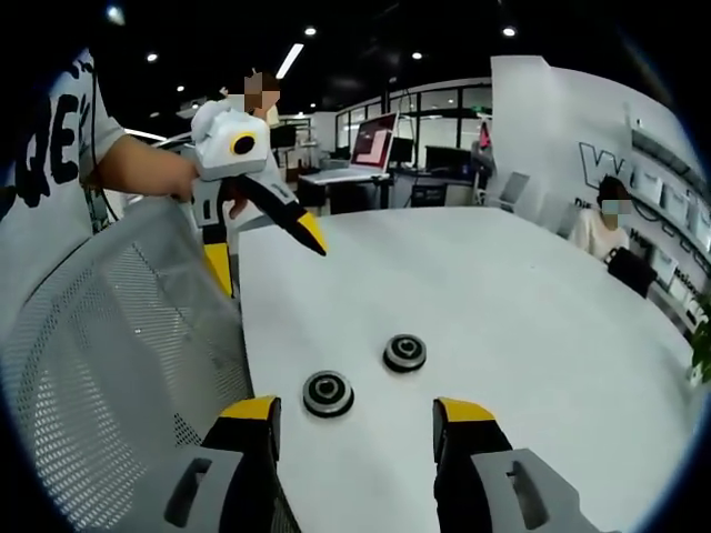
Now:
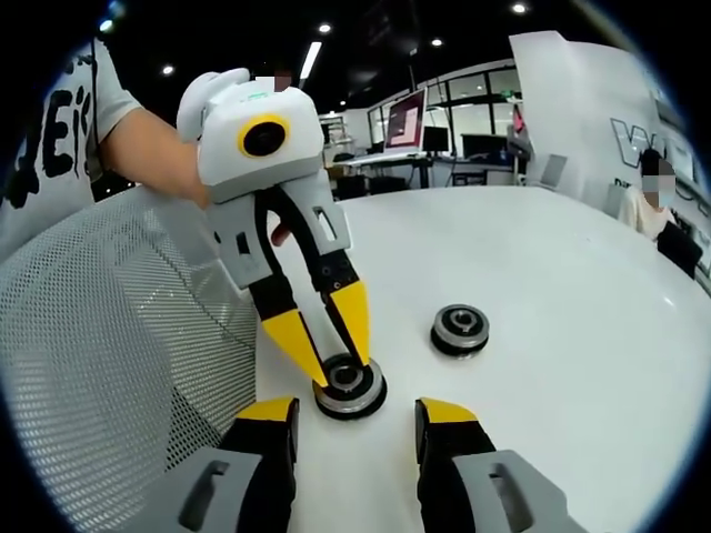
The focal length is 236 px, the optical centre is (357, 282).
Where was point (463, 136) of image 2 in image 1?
[428, 147]
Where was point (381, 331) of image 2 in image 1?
[346, 352]
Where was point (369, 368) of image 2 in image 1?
[338, 378]
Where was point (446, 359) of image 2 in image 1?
[394, 374]
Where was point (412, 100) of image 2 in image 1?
[383, 121]
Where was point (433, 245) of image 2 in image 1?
[388, 275]
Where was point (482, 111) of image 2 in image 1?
[450, 124]
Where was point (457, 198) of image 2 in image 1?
[416, 220]
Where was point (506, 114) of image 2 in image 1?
[473, 128]
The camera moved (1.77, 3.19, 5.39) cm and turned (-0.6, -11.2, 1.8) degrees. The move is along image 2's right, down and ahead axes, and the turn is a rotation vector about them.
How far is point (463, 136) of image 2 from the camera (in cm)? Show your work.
Same point in image 1: (428, 147)
Lens distortion: too large to triangulate
Depth by eye ≈ 266.9 cm
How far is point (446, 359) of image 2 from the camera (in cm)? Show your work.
Same point in image 1: (394, 374)
Lens distortion: too large to triangulate
Depth by eye ≈ 15.0 cm
